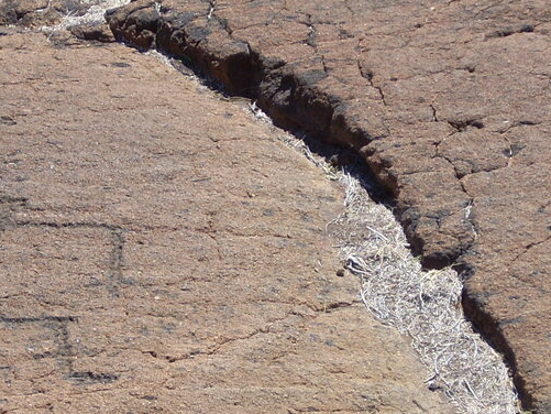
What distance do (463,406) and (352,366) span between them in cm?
22

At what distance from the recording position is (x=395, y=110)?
111 inches

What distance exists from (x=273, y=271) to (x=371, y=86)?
2.13 feet

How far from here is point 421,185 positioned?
2.60m

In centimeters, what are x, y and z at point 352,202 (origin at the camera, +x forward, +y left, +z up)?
(265, -17, 1)

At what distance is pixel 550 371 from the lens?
2161 millimetres

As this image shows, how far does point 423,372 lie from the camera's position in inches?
88.2

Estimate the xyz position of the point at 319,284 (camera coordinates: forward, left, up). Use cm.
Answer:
(242, -9, -16)

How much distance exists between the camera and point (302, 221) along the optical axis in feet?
8.50

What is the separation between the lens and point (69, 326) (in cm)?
229

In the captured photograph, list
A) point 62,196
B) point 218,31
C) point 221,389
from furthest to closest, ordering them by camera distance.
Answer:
point 218,31 → point 62,196 → point 221,389

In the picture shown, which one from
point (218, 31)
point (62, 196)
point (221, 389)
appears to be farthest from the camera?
point (218, 31)

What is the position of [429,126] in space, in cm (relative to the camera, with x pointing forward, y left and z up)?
(275, -35, 19)

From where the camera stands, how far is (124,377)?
2.19m

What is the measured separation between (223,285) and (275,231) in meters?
0.22

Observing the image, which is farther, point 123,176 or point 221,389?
point 123,176

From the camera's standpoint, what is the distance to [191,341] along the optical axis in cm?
226

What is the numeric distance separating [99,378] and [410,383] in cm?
57

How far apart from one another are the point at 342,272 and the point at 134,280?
1.40ft

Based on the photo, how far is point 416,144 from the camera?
2707 millimetres

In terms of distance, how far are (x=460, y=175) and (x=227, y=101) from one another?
0.68 meters

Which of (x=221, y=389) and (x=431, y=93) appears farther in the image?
(x=431, y=93)

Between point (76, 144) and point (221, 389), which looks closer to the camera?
point (221, 389)
